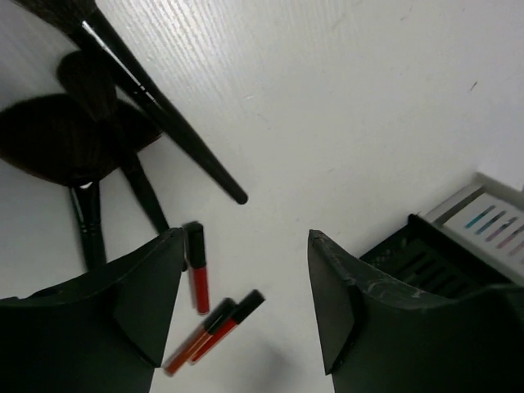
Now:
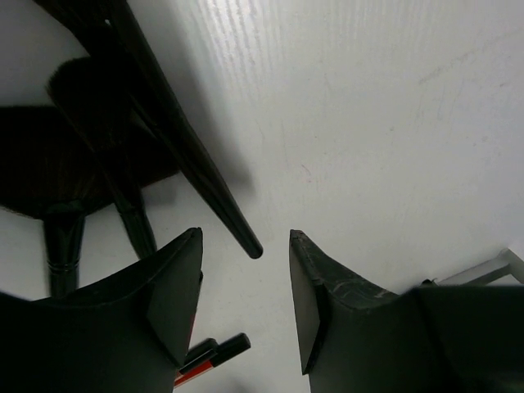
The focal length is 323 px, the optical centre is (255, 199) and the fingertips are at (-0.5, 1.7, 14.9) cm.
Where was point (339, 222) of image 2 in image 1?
[308, 163]
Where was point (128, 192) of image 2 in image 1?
[128, 157]
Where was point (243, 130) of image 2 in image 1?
[203, 91]
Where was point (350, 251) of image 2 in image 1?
[327, 192]
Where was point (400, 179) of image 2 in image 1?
[349, 116]
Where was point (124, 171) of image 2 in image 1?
[121, 136]
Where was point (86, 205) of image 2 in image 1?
[98, 172]
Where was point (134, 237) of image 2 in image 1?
[141, 197]
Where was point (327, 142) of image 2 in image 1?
[274, 91]
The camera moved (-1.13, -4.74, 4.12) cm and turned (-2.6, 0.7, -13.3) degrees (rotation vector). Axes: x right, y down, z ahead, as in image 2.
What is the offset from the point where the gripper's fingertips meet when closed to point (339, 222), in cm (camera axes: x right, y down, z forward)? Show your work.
Match in image 1: (308, 163)
Lens distortion: small
Corrected for the turn = (308, 163) rotated by (2.6, -0.7, 13.3) degrees = (313, 161)
Parallax in y = 161 − 222 = -61 px
Pixels from centre = 161 − 199 = -38 px
Depth = (focal length × move down − pixels from centre × move ahead) ÷ parallax = (323 × (-4.74) − (-38) × 4.12) ÷ (-61) = (-1531.02 − (-156.56)) ÷ (-61) = -1374.46 ÷ (-61) = 22.5 cm
Right of the camera = (x − centre x) × depth ÷ focal length = (339 − 255) × 22.5 ÷ 323 = 5.9 cm
Down from the camera = (y − centre y) × depth ÷ focal length = (222 − 199) × 22.5 ÷ 323 = 1.6 cm
From the fingertips = (right, down, depth) − fingertips = (5.9, 1.6, 22.5) − (-0.5, 1.7, 14.9) = (6.4, -0.1, 7.6) cm
If I closed now, would that point be between the fingertips? no
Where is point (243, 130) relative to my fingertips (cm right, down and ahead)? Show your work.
Match in image 1: (203, 91)
Lens distortion: small
Corrected for the turn = (203, 91) rotated by (2.6, -0.7, 13.3) degrees = (227, 65)
Parallax in y = 65 − 130 = -65 px
Pixels from centre = 65 − 199 = -134 px
Depth = (focal length × move down − pixels from centre × move ahead) ÷ parallax = (323 × (-4.74) − (-134) × 4.12) ÷ (-65) = (-1531.02 − (-552.08)) ÷ (-65) = -978.94 ÷ (-65) = 15.1 cm
Right of the camera = (x − centre x) × depth ÷ focal length = (243 − 255) × 15.1 ÷ 323 = -0.6 cm
Down from the camera = (y − centre y) × depth ÷ focal length = (130 − 199) × 15.1 ÷ 323 = -3.2 cm
From the fingertips = (right, down, depth) − fingertips = (-0.6, -3.2, 15.1) − (-0.5, 1.7, 14.9) = (-0.1, -4.9, 0.2) cm
If I closed now, would that point be between the fingertips? no
